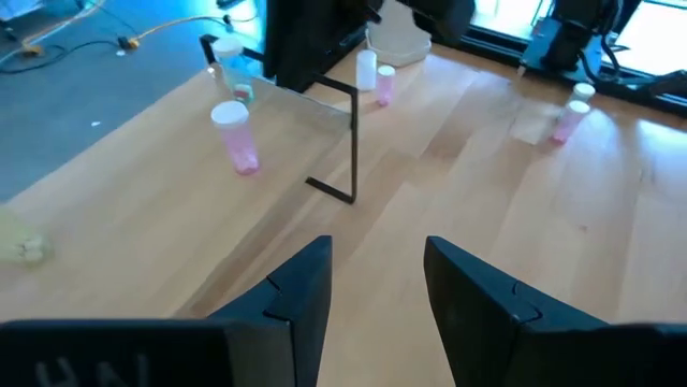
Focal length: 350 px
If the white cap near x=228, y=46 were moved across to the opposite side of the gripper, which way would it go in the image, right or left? Right
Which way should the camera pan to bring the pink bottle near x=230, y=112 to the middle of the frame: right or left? Left
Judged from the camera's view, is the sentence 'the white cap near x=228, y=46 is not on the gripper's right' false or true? True
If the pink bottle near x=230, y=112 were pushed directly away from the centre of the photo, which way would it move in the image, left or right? Left
